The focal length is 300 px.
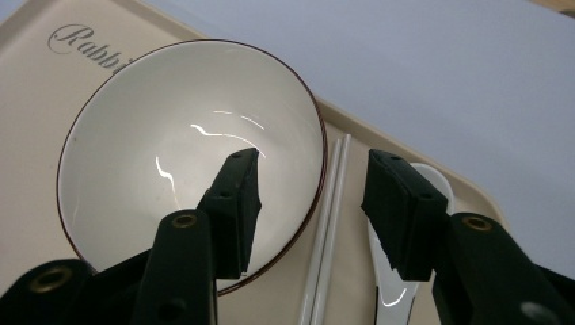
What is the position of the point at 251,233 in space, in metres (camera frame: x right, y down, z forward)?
(-0.010, 0.021, 0.087)

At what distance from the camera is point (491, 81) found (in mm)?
194

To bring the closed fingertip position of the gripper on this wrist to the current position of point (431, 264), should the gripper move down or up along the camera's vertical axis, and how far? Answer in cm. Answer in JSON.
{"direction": "down", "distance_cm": 2.0}

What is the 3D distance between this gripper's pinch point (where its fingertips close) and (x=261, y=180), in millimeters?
72

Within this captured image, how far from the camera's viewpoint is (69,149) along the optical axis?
131 mm

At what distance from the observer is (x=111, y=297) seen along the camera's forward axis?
2.46 inches

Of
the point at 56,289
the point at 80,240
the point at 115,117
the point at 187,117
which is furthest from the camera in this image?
the point at 187,117

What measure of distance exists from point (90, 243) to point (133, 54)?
0.512ft

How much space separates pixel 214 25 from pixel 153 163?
12.3 centimetres

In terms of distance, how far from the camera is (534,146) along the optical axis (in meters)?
0.18

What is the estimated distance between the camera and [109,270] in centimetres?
6.5

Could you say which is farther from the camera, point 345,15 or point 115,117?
point 345,15

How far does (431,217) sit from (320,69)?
0.15 m

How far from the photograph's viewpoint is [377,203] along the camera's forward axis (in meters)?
0.10

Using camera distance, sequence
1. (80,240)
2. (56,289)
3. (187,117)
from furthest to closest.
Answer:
(187,117)
(80,240)
(56,289)

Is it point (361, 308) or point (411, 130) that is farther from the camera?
point (411, 130)

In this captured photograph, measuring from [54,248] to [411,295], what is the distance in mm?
210

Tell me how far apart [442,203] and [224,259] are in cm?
5.8

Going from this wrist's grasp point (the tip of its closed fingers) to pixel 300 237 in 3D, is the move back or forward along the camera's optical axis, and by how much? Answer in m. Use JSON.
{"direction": "forward", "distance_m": 0.058}

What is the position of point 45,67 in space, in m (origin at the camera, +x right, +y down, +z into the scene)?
(-0.187, -0.074, 0.226)

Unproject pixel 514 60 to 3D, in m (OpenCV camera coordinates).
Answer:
(0.154, -0.069, 0.198)

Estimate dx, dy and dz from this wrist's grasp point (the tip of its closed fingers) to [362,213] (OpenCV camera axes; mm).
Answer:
(35, 23, 60)

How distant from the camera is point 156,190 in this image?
171 mm

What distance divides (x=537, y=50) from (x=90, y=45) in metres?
0.33

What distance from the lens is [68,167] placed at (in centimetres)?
12.9

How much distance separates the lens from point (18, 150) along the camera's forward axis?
205 millimetres

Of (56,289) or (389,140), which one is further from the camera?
(389,140)
